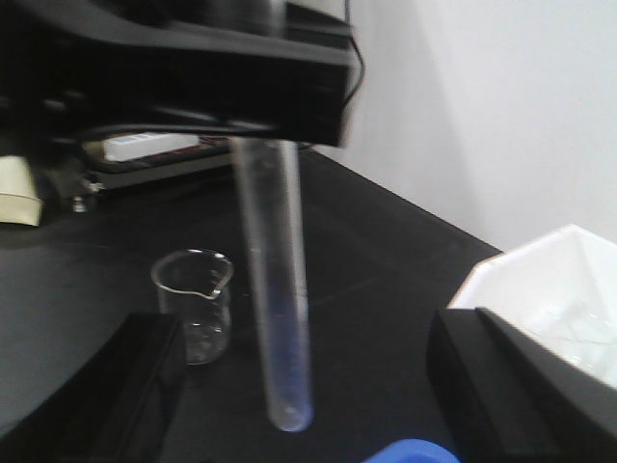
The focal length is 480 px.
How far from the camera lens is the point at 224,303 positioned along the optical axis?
0.522 meters

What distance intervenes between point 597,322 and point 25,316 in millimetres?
677

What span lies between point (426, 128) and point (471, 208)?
0.155 m

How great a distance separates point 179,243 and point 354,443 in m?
0.417

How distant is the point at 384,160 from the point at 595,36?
0.399 meters

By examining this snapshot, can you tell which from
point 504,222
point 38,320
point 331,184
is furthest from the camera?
point 331,184

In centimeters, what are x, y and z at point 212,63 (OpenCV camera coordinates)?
(-2.5, -4.0, 12.2)

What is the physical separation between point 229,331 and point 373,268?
25.9cm

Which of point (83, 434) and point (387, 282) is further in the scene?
point (387, 282)

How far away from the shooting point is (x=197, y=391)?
485 mm

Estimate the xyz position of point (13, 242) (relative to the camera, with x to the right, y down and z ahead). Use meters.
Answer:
(-0.434, 0.036, 0.698)

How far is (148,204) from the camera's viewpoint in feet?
2.788

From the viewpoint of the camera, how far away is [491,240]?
2.445 feet

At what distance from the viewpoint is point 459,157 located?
30.03 inches

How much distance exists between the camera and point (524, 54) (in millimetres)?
647

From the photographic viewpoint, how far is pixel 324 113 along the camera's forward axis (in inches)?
5.23

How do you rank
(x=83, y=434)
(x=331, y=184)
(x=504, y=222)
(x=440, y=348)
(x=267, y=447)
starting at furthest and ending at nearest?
(x=331, y=184), (x=504, y=222), (x=267, y=447), (x=440, y=348), (x=83, y=434)

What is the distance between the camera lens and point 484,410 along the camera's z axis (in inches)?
3.13

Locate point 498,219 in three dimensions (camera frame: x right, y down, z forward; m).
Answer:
(0.289, 0.002, 0.728)

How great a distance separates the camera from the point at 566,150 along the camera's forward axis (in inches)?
24.71

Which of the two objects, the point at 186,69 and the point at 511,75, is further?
the point at 511,75

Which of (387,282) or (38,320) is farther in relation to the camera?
(387,282)

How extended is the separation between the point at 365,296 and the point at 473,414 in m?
0.586
